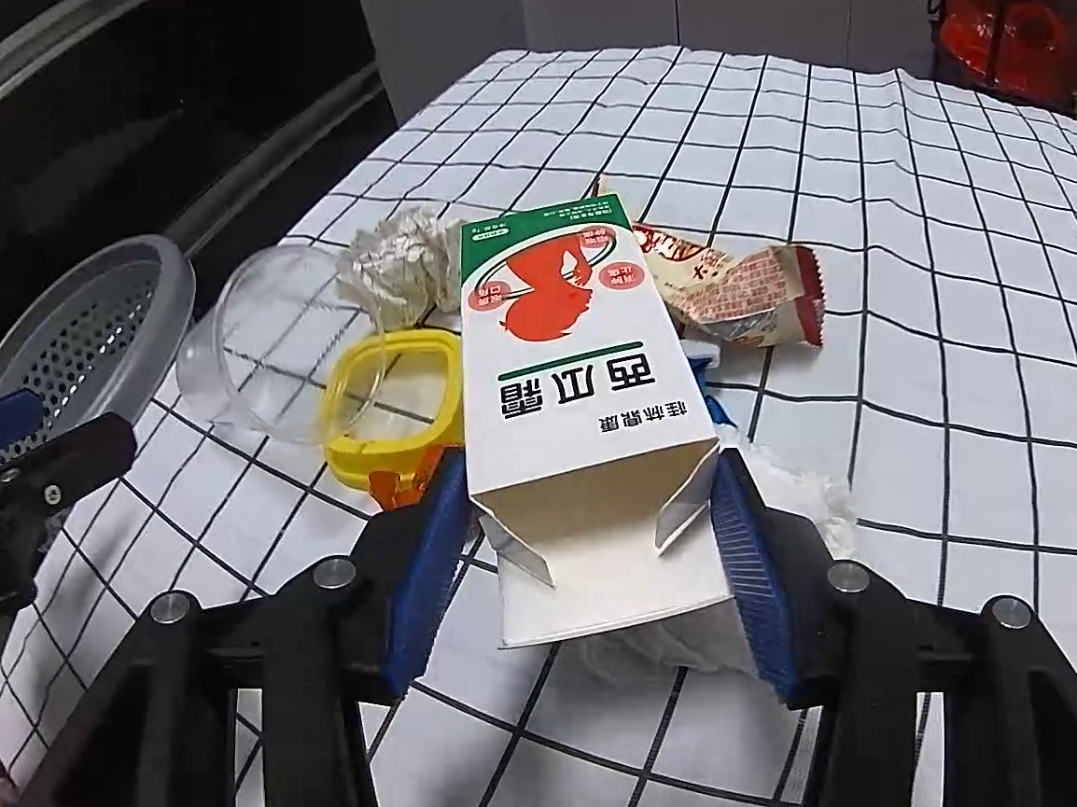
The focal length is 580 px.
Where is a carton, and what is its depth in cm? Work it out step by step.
Position in the image: (589, 427)
Edge pixels: (466, 441), (698, 392)
Span in pixels = √((698 − 466)² + (441 − 392)²) = 237 px
True span ≈ 4.7 cm
Distance from the camera = focal length × true span / span in pixels = 580 × 4.7 / 237 = 11.5 cm
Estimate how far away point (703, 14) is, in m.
1.016
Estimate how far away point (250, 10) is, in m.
0.528
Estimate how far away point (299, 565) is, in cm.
18.1
